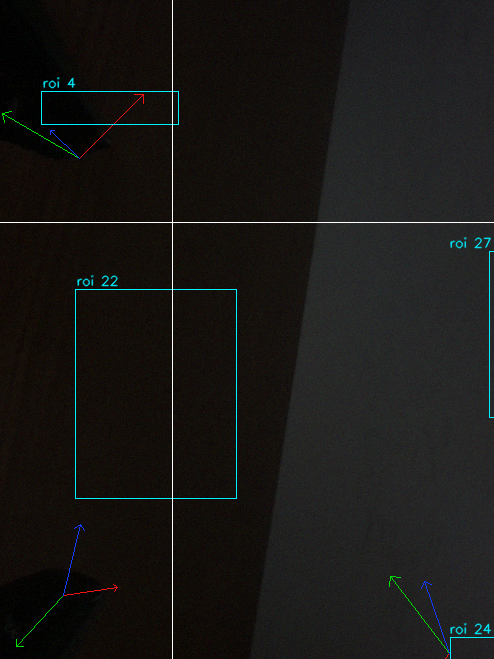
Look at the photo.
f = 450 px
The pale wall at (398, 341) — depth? It's about 57.6 cm away.
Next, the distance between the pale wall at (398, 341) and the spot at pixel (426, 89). Somewhere around 34.7 cm.
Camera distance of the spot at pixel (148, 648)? About 38.6 cm from the camera.
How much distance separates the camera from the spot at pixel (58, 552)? Somewhere near 29.6 cm.
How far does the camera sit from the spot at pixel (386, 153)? The depth is 63.4 cm.
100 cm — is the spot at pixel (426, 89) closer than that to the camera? yep
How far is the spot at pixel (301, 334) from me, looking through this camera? Looks like 64.1 cm.
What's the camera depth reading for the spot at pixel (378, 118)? Somewhere near 65.1 cm.
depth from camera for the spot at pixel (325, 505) It's 57.5 cm away.
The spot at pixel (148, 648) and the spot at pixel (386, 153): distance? Approximately 65.6 cm.
